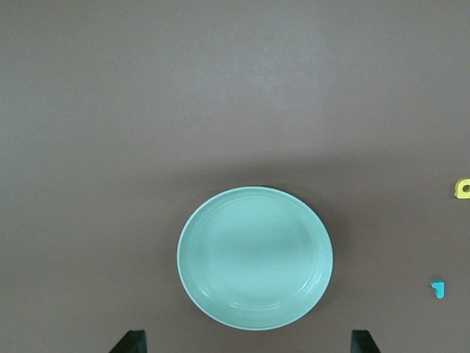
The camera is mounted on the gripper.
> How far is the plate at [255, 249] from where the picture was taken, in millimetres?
Around 458 mm
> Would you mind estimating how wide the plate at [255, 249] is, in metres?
Around 0.198 m
